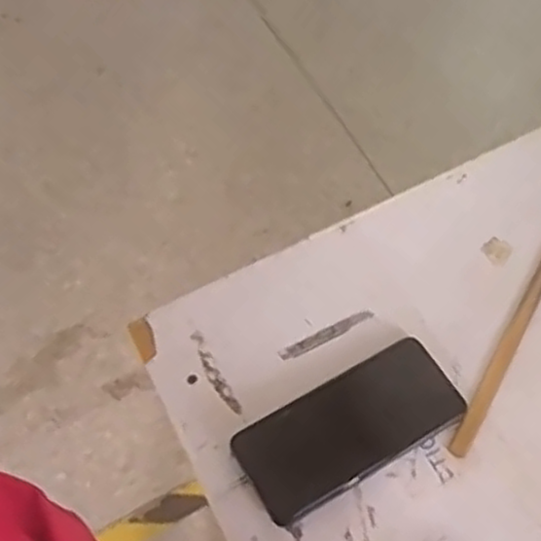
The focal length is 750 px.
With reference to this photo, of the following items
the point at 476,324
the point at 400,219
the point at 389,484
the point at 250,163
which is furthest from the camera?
the point at 250,163

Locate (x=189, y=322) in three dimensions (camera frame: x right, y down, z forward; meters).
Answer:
(-0.064, 0.043, 0.621)

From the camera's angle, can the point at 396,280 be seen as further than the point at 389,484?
Yes

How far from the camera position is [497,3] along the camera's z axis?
2067 millimetres

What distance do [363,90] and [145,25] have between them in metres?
0.586

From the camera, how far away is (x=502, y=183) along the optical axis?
25.84 inches

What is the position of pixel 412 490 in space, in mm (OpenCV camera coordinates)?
(102, 160, 525)

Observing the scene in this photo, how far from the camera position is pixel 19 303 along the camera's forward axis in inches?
62.65

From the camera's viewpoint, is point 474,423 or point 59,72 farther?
point 59,72

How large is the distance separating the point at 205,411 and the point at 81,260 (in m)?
1.060

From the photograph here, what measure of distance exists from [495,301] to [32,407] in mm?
1119

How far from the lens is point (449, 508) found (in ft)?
1.693

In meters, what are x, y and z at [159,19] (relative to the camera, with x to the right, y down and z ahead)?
(-0.272, -0.627, 2.032)

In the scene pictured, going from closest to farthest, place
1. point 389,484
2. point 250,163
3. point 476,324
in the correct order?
point 389,484 → point 476,324 → point 250,163

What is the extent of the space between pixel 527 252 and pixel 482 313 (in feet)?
0.237

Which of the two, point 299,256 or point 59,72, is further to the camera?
point 59,72

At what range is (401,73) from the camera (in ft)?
6.878

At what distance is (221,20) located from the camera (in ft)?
6.506

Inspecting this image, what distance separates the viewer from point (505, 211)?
641 millimetres

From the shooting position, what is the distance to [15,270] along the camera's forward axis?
1.633 m

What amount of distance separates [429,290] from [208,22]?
1544 millimetres

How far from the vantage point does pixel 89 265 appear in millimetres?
1564

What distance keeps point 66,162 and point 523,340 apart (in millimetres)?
1506
